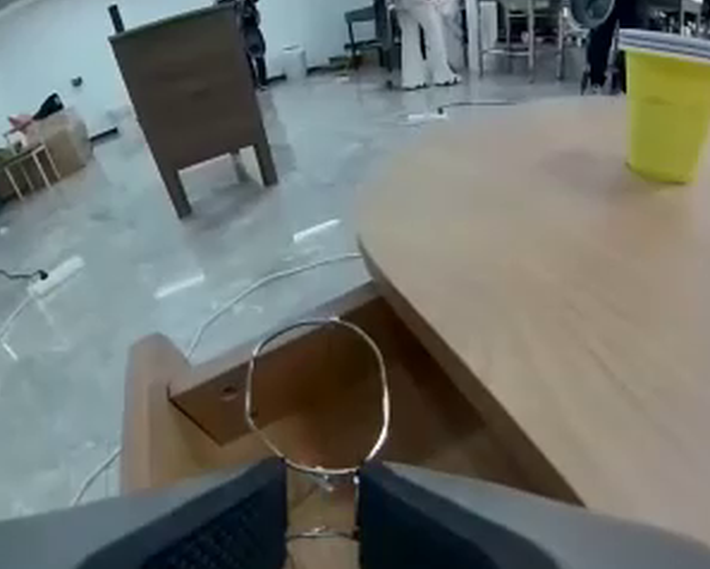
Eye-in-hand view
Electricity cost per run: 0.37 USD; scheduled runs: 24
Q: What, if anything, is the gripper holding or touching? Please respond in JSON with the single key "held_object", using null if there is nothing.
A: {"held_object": "thin metallic wire loop"}
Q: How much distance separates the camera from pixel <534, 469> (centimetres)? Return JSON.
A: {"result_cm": 8.7}
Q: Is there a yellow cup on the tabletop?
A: Yes, there is a yellow cup on the tabletop.
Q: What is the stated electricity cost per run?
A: The stated electricity cost per run is 0.37 USD.
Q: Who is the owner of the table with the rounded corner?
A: The photo does not show who owns the table, so I cannot tell.
